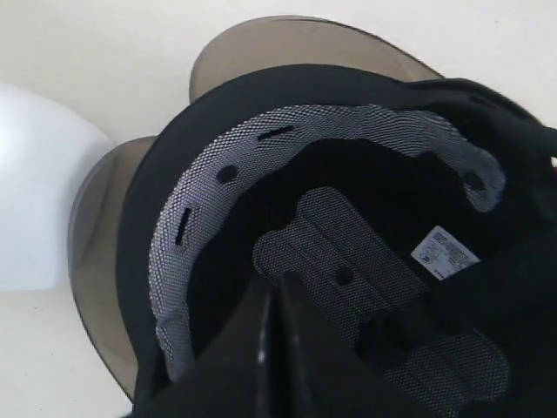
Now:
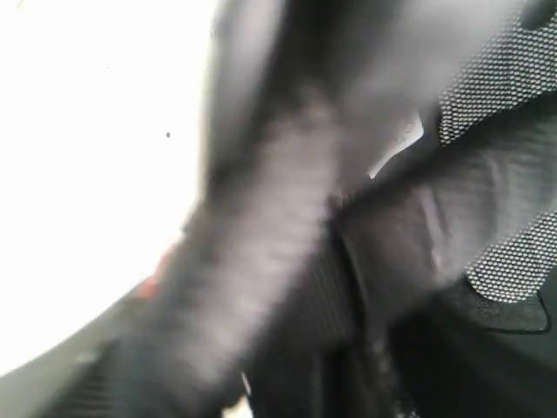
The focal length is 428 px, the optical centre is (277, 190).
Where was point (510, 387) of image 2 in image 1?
on the gripper
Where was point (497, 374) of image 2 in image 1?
on the gripper
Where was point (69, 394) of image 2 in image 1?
on the gripper
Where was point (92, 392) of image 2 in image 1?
on the gripper
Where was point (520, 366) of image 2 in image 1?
on the gripper
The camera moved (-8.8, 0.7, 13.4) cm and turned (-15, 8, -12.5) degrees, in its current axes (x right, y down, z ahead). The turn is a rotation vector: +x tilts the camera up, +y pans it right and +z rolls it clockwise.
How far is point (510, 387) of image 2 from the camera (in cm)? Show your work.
In image 1: it moves with the camera, so can't triangulate
Depth by eye: about 6.7 cm
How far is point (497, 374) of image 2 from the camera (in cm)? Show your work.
In image 1: it moves with the camera, so can't triangulate
Depth by eye: about 7.2 cm
